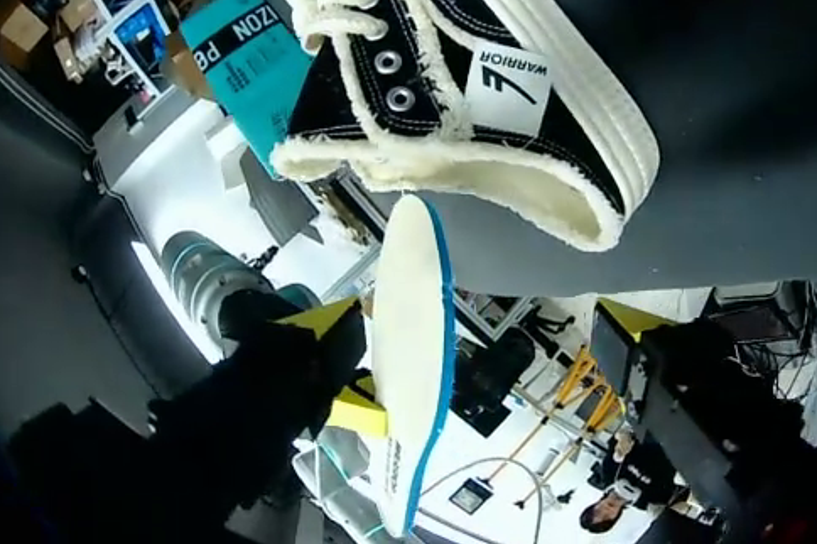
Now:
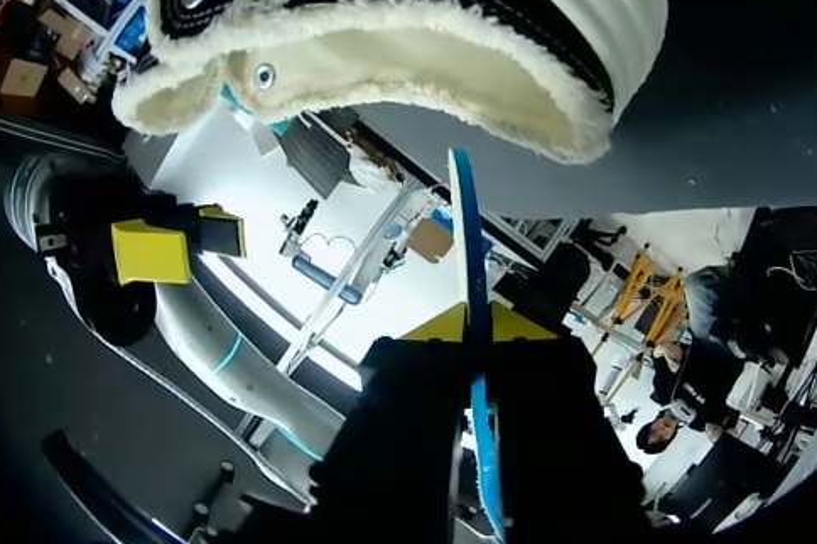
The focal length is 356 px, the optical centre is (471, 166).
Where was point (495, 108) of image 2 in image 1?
[550, 214]
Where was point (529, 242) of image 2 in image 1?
[482, 321]
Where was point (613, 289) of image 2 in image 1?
[555, 376]
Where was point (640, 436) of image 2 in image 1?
[584, 516]
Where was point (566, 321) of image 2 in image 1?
[506, 403]
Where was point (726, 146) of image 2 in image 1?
[681, 247]
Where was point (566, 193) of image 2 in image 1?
[549, 275]
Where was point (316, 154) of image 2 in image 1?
[280, 201]
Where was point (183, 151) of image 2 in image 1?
[150, 162]
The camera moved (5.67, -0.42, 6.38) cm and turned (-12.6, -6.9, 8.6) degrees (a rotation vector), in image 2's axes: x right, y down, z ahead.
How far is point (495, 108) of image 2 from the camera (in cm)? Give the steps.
Match in image 1: (550, 214)
Lens distortion: small
Corrected for the turn = (550, 214) rotated by (12.6, 6.9, -8.6) degrees = (597, 120)
Parallax in x = 597 - 495 = 102 px
Pixels from centre = 597 - 471 = 126 px
Depth = (focal length * move right - pixels from centre * move ahead) / parallax = (356 * 5.67 - 126 * 6.38) / 102 = (2018.52 - 803.88) / 102 = 1214.64 / 102 = 11.9 cm
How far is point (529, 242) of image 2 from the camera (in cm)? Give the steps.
Match in image 1: (482, 321)
Lens distortion: too large to triangulate
Depth by eye: about 140.5 cm
